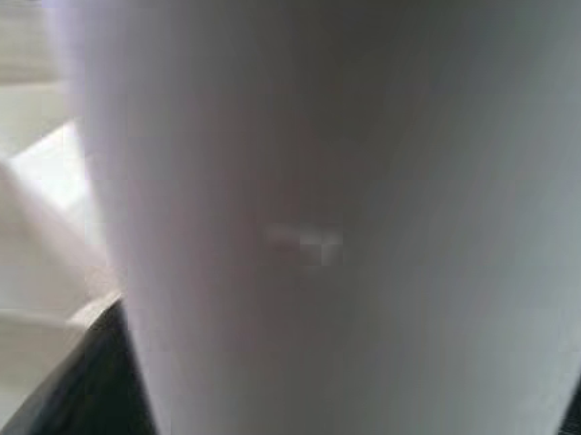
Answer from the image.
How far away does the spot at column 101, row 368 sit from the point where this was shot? It's roughly 0.066 metres from the lens.
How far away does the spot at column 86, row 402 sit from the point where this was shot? It's roughly 0.062 metres from the lens.
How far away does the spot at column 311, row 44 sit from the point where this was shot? It's roughly 0.046 metres from the lens.
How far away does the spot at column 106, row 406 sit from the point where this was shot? It's roughly 0.064 metres from the lens.
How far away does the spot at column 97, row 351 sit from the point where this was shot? It's roughly 0.068 metres from the lens.
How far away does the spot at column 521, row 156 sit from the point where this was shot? It's roughly 0.049 metres from the lens.
